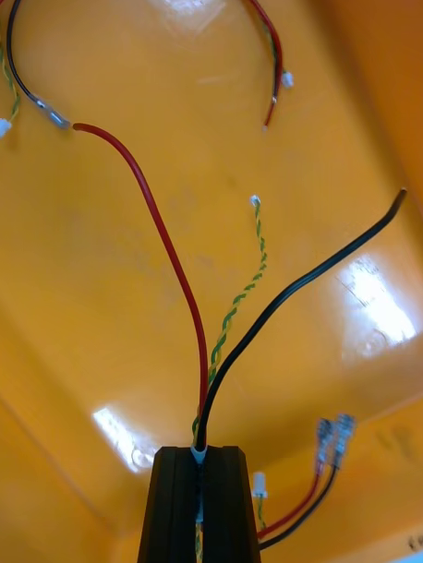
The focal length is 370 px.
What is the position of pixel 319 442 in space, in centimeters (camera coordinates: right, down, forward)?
(6.8, 10.1, 23.0)

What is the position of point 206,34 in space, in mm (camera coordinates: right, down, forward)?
(-2, -114, 167)

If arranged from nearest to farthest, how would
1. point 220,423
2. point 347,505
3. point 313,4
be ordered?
point 313,4 < point 347,505 < point 220,423

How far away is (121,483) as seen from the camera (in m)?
0.242

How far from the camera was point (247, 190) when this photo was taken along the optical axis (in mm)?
187

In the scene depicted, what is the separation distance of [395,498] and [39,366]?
0.206 metres

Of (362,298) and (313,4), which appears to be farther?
(362,298)

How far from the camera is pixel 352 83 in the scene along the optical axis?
0.173 meters

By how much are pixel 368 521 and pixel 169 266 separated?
0.533 feet

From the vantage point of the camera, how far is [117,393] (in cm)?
22.2

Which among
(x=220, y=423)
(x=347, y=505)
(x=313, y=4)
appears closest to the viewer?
(x=313, y=4)

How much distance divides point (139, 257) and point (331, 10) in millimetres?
147

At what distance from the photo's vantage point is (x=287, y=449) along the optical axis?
0.767ft

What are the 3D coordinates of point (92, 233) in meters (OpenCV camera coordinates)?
(-0.063, -0.026, 0.193)

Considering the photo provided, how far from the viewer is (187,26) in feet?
0.543

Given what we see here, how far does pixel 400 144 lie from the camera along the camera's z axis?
0.575ft

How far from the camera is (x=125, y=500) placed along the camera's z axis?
0.247m

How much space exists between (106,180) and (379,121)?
138 mm

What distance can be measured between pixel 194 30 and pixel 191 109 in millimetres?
34

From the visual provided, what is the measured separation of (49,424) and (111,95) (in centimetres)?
19.7

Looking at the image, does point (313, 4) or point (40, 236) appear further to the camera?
point (40, 236)

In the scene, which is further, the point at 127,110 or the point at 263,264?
the point at 263,264

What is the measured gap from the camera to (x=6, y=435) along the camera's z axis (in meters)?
0.218
